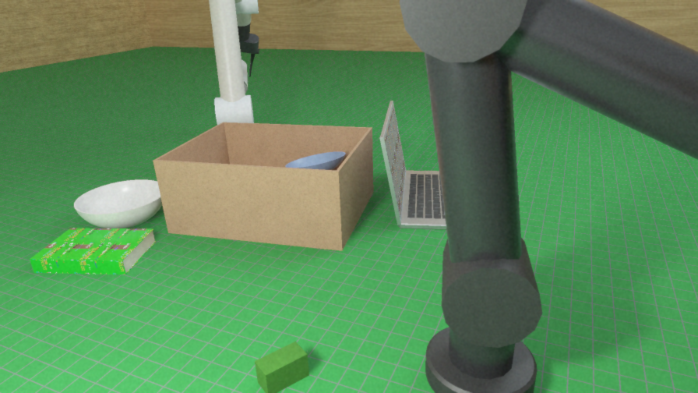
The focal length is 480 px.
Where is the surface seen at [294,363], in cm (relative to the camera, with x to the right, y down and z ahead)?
(-7.2, 22.2, 64.1)

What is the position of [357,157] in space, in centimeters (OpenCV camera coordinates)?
(1.9, -8.3, 104.4)

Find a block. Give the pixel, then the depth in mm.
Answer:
(282,368), 630 mm

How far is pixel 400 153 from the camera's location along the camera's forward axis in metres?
1.25

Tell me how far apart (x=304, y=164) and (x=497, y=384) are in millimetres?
718

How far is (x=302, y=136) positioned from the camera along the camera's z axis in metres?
1.22

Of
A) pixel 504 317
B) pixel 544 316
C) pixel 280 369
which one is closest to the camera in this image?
pixel 504 317

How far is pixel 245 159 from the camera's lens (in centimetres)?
128.5

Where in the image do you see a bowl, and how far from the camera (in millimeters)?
(120, 202), 1182 millimeters

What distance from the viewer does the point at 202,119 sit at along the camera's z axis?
197.7cm

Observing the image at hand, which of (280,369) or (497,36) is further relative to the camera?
(280,369)

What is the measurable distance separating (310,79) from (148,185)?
1.66 metres

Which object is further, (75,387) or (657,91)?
(75,387)

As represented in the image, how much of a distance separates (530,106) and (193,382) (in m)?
1.75

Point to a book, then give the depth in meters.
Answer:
(94,251), 0.943 meters

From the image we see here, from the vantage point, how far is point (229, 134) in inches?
49.90

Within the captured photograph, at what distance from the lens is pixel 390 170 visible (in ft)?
3.29

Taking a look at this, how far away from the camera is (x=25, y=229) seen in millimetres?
1110

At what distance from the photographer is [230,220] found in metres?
1.01

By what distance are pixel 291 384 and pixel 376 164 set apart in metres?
0.86
